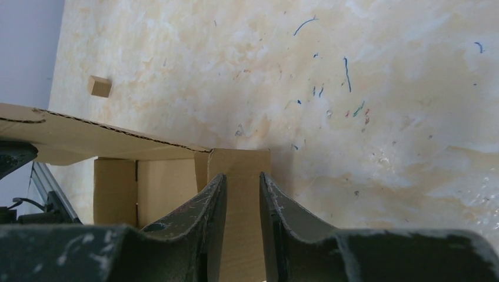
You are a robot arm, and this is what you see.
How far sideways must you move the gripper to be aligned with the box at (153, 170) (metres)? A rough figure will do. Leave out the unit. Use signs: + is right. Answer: -0.11
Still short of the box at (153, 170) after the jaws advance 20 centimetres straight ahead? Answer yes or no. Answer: No
